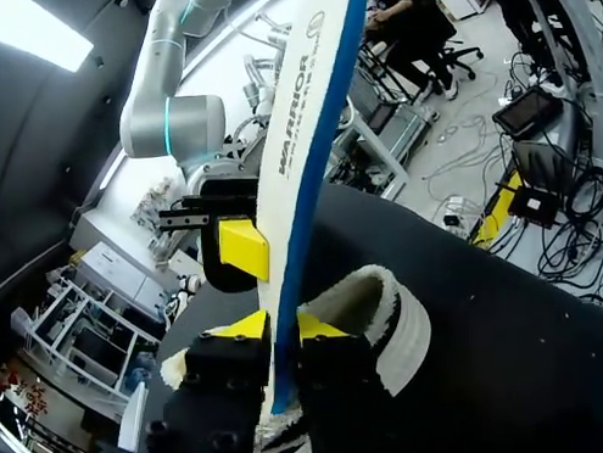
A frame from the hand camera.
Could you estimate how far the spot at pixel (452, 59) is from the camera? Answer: 153.1 cm
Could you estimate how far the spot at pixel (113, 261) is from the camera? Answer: 343.7 cm
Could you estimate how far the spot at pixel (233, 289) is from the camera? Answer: 25.0 cm
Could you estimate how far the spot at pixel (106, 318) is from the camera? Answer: 273.6 cm
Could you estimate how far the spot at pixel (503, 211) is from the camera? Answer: 79.2 cm
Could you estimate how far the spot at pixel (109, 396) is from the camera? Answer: 185.3 cm
